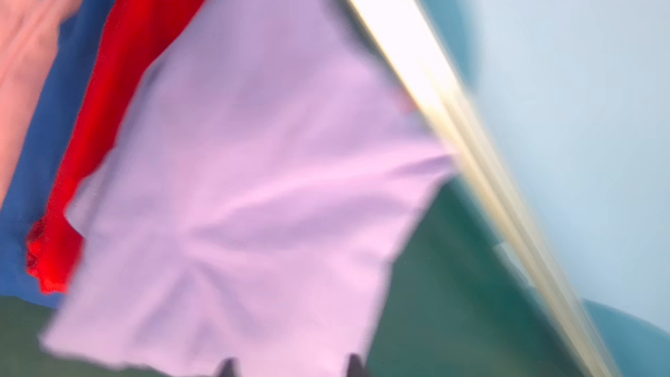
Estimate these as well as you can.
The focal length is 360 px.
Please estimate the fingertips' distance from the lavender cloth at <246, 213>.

10.0 centimetres.

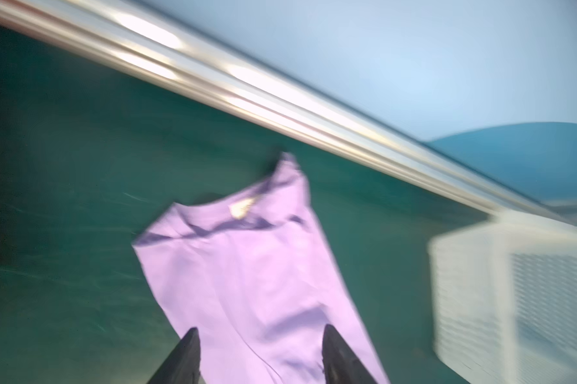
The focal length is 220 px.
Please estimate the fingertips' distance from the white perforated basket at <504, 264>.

37.0 centimetres.

